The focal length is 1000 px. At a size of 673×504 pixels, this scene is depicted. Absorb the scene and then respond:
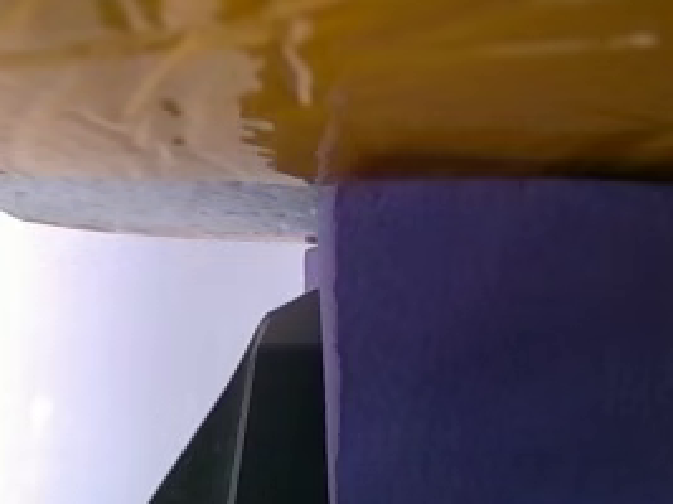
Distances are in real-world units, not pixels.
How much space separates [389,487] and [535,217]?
19mm

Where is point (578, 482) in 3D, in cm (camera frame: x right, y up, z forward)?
(1.5, -1.4, 6.2)

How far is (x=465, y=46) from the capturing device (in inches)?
2.05

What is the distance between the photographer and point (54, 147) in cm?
6.7

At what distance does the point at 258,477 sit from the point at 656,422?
0.026 meters

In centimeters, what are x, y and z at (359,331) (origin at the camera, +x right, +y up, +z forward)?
(0.1, -0.5, 5.9)

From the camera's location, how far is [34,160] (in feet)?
0.229

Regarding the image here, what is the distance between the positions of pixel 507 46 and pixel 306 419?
0.030 meters

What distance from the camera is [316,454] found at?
66mm

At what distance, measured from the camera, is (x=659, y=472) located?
0.062 meters

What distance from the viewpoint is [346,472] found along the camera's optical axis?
6.1 centimetres

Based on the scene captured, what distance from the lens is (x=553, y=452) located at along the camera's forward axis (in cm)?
6.1

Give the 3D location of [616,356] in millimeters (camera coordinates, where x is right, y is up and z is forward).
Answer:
(17, -6, 60)

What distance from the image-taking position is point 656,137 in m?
0.055

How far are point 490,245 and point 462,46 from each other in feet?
0.040

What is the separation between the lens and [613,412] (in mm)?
61

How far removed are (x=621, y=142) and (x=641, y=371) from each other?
14 millimetres
